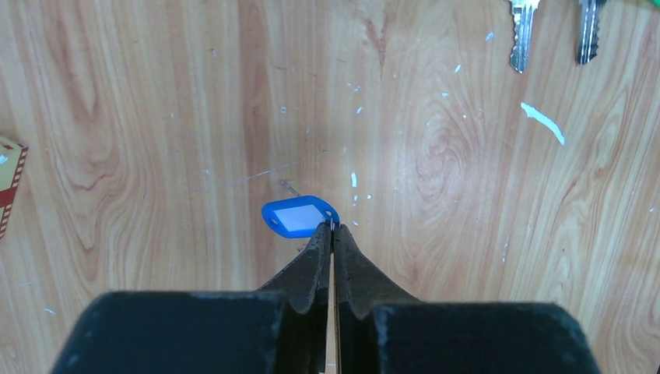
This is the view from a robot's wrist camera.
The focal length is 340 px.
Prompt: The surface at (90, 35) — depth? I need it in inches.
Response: Approximately 6.7 in.

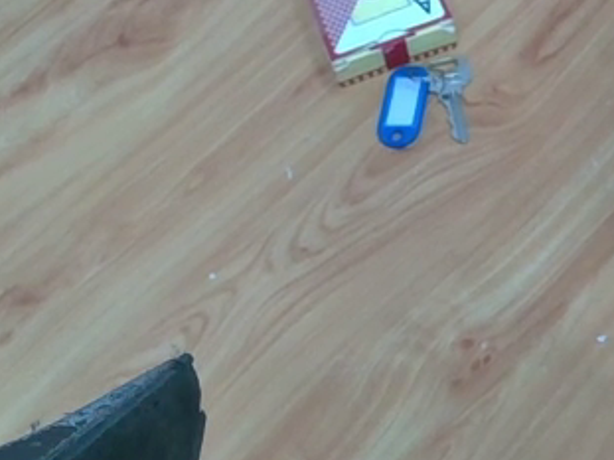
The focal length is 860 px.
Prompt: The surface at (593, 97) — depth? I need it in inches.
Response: Approximately 16.2 in.

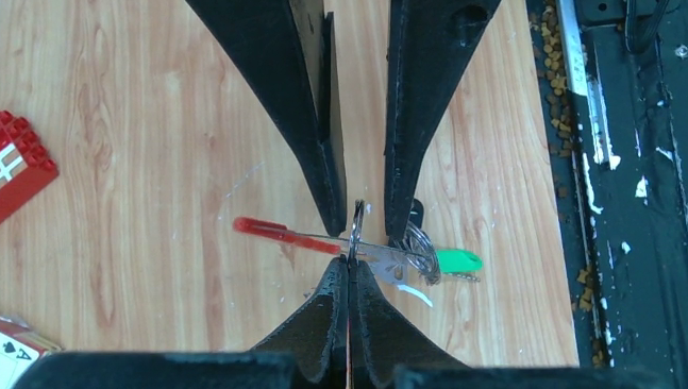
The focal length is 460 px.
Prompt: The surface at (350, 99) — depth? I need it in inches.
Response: Approximately 14.5 in.

